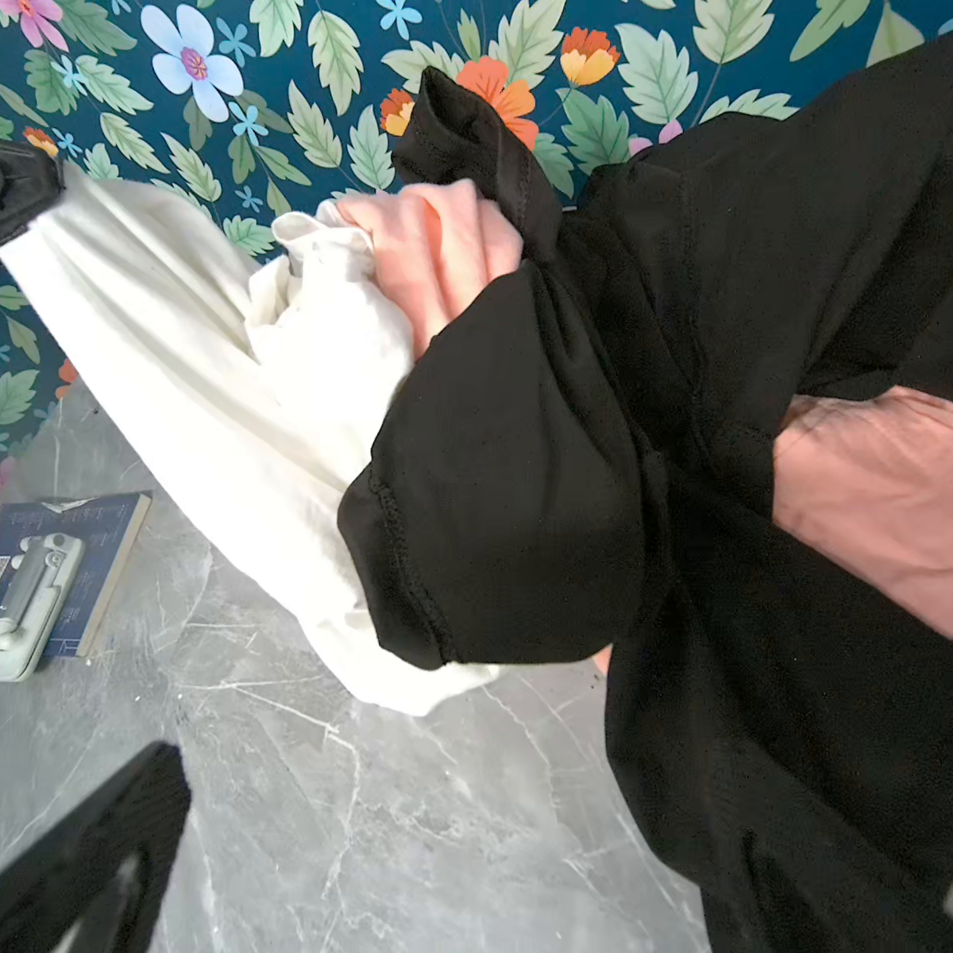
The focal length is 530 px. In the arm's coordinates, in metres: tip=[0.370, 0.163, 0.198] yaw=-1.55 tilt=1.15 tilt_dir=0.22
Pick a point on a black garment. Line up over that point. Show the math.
Black garment: at (925, 236)
Spot straight below the gripper: (611, 834)
Offset right in the picture ~ 0.176 m
Offset up in the picture ~ 0.180 m
Picture right, in the arm's axes = (cos(yaw), sin(yaw)) = (cos(-1.55), sin(-1.55)) = (0.021, -1.000)
Picture up, in the arm's axes = (-sin(yaw), cos(yaw)) = (1.000, 0.021)
Move = offset right * picture right + offset up * picture up = 0.176 * (0.021, -1.000) + 0.180 * (1.000, 0.021) = (0.184, -0.172) m
New position = tip + move = (0.370, 0.163) + (0.184, -0.172) = (0.554, -0.009) m
Length of the move = sqrt(0.184**2 + (-0.172)**2) = 0.252 m
Lined up already (within 0.02 m)? 0.252 >= 0.02, so no
